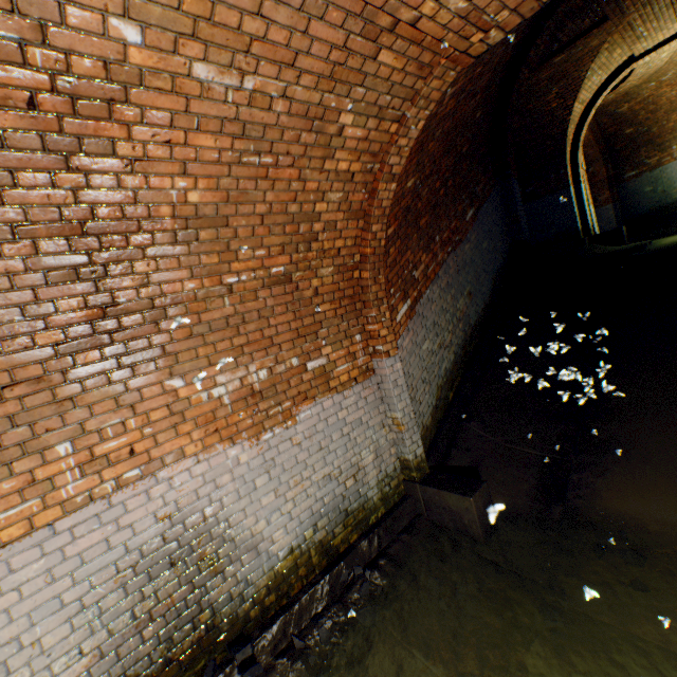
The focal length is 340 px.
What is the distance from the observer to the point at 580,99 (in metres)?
9.13

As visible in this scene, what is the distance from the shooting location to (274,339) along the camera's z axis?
3.28 metres

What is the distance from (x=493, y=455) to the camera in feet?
14.6

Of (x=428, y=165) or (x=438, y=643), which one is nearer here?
(x=438, y=643)

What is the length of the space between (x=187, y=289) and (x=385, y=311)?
7.32ft

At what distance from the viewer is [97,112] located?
1.77 metres

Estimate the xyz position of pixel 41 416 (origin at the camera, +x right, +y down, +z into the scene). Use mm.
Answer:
(-1909, 500, 2178)

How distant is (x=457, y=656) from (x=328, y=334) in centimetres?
303

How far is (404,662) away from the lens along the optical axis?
2832 millimetres

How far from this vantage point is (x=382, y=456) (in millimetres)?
4102

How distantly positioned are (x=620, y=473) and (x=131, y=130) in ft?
17.2

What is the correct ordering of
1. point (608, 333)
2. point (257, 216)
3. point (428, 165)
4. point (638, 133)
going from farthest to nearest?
point (638, 133)
point (608, 333)
point (428, 165)
point (257, 216)

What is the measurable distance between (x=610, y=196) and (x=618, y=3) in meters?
8.40

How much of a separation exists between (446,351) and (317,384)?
8.16ft

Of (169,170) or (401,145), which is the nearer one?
(169,170)

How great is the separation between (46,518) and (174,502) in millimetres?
769

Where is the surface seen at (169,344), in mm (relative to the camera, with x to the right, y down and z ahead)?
(-1322, 46, 2652)

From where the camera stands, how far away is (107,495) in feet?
7.83

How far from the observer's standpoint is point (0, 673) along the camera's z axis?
199cm

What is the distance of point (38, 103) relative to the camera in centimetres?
161

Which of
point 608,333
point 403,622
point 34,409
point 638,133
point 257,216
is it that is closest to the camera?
point 34,409

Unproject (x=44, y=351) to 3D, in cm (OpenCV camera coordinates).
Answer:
(-186, 8, 215)

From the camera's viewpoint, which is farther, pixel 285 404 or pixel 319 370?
pixel 319 370
